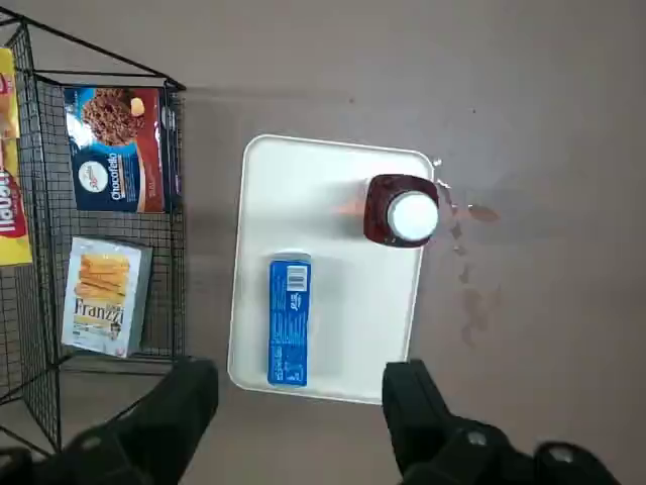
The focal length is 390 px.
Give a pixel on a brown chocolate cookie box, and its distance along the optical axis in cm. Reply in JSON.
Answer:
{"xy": [121, 153], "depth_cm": 49.3}

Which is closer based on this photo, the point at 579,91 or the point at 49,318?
the point at 579,91

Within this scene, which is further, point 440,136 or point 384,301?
point 384,301

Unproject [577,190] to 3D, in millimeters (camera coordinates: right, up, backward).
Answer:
(357, 80, -549)

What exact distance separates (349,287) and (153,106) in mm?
354

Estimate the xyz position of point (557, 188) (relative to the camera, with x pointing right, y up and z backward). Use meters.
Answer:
(0.328, 0.082, -0.549)

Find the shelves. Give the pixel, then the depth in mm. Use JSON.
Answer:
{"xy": [41, 232], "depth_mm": 573}

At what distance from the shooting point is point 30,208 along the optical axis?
565mm

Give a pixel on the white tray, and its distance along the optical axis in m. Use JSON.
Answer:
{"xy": [303, 192], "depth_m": 0.556}

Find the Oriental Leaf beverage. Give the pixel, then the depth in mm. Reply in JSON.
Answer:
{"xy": [404, 209], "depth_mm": 315}

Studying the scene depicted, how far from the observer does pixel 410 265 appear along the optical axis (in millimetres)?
569

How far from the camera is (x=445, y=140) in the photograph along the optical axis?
1.780 ft

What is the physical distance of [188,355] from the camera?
0.599 m

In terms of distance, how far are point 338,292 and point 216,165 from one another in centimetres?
25.4

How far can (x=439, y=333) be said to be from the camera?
58.6 centimetres

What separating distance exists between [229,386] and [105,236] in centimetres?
29.2

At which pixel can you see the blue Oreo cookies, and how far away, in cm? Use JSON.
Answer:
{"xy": [289, 321], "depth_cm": 52.2}

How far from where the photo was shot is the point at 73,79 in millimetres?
538

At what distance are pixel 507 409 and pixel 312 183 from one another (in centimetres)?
45.9

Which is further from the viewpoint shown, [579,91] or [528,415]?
[528,415]

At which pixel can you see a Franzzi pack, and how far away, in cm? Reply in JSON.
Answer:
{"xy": [101, 298], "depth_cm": 53.6}

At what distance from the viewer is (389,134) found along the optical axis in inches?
21.38

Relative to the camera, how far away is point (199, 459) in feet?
2.051
